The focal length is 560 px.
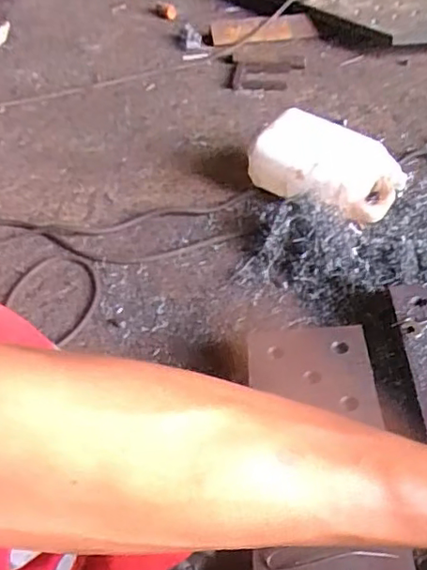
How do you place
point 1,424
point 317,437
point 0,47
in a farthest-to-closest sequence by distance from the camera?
point 0,47
point 317,437
point 1,424

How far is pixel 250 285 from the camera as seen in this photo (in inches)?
44.66

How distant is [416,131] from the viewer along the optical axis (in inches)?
57.75

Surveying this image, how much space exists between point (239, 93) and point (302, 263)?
30.38 inches

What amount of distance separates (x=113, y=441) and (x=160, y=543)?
0.150 feet

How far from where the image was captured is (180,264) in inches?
47.19

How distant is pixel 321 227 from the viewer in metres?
1.10

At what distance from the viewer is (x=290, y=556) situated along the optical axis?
24.21 inches

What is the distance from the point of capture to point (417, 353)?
832 millimetres

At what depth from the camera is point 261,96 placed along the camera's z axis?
1.70 meters

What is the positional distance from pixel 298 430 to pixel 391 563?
1.640ft

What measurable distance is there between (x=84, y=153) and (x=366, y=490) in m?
1.47

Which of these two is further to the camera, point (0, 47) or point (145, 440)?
point (0, 47)

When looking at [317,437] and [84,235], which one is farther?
[84,235]

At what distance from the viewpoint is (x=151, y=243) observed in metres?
1.26

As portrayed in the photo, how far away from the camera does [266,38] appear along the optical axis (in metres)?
1.91

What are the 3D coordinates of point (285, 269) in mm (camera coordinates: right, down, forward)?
(144, -27, 1118)

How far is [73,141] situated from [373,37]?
0.91m

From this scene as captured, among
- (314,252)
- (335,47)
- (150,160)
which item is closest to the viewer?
(314,252)

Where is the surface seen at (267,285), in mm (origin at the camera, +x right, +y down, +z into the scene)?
(109, 4, 1118)

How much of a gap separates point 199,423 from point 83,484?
0.04 meters

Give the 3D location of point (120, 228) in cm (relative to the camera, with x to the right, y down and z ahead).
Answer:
(-18.6, -10.6, 129.1)
